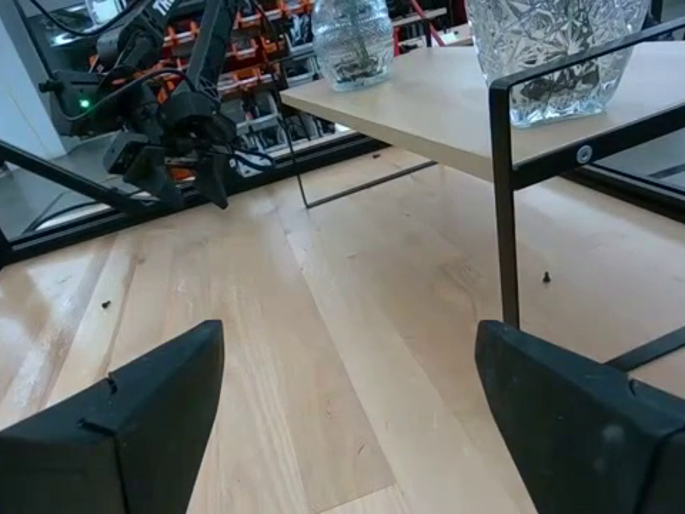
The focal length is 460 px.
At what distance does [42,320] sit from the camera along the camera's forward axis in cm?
48.4

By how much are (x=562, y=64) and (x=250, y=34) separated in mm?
2199

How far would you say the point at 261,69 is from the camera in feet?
7.105

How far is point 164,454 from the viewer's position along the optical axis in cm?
7.1

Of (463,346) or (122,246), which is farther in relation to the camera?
(122,246)

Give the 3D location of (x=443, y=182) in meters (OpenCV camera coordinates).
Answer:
(0.124, -0.094, 0.591)

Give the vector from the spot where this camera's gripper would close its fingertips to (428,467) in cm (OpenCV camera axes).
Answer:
(4.4, 9.2, 13.7)

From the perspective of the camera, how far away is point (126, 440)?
2.31 inches

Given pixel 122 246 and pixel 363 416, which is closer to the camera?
pixel 363 416

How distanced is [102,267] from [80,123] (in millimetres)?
183

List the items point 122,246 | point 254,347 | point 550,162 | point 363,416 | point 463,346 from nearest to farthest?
point 550,162 < point 363,416 < point 463,346 < point 254,347 < point 122,246

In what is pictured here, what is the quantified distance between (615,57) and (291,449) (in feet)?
0.855

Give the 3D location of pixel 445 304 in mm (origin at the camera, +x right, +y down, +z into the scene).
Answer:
(80, 37, 368)

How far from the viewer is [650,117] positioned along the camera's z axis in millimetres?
212

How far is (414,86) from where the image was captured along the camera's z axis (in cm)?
39.0

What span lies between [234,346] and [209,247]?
22.4 cm

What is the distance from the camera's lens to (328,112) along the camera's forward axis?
38.8 cm

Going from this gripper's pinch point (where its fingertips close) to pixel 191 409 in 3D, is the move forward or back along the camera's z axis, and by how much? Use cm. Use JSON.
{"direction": "back", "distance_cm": 2.8}

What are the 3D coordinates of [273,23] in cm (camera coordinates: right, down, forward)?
(-32.0, -106.4, 208.1)

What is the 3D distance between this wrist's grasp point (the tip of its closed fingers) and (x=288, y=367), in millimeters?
239

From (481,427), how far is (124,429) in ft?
0.788

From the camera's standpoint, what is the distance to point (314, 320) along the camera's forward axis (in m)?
0.384

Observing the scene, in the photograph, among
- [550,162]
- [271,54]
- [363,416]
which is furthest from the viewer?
[271,54]

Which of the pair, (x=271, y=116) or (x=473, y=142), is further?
(x=271, y=116)

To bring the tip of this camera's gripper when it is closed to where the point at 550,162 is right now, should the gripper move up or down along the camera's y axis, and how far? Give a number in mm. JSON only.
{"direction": "up", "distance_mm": 59}

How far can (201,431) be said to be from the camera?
0.290 feet

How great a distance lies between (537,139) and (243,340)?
0.266 metres
